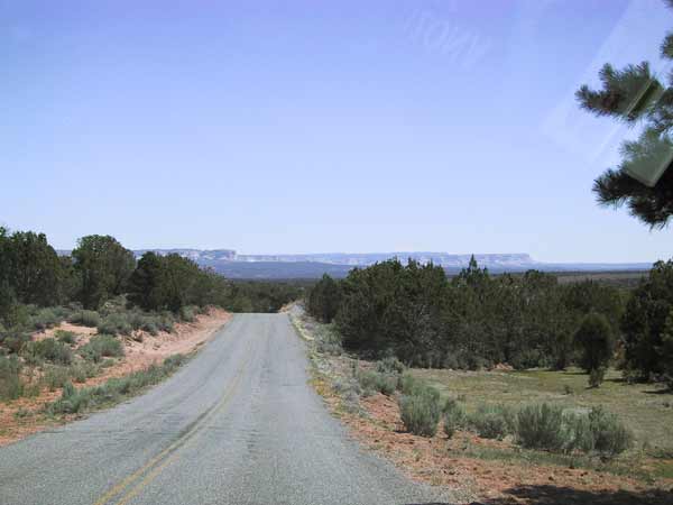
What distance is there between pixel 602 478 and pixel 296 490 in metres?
6.04

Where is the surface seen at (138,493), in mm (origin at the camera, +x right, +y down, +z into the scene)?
(-2621, 3185, 8102)

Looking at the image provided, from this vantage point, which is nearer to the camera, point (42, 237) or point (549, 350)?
point (42, 237)

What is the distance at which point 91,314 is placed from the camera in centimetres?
3962

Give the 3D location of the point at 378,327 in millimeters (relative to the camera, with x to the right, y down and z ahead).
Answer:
(3093, 5485, 45000)

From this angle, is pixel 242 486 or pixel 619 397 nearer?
pixel 242 486

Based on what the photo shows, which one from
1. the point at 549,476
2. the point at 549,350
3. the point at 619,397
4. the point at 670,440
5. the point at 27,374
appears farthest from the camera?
the point at 549,350

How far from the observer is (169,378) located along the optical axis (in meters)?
24.8

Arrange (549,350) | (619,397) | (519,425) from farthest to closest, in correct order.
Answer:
(549,350) → (619,397) → (519,425)

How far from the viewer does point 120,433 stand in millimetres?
12930

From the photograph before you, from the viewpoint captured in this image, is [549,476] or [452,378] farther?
[452,378]

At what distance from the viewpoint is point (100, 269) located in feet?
155

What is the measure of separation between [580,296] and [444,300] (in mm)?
18113

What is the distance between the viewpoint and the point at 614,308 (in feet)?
175

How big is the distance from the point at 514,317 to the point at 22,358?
120 ft

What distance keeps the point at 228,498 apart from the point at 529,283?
177ft

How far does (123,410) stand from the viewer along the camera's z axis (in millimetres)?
16844

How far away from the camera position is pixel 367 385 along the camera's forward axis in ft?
78.6

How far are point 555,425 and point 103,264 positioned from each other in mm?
42821

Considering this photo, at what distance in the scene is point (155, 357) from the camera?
3478 centimetres

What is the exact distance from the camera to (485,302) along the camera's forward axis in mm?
49125

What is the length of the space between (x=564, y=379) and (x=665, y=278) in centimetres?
886

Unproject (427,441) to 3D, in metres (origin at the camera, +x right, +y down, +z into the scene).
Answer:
(2.08, 4.31, 13.95)
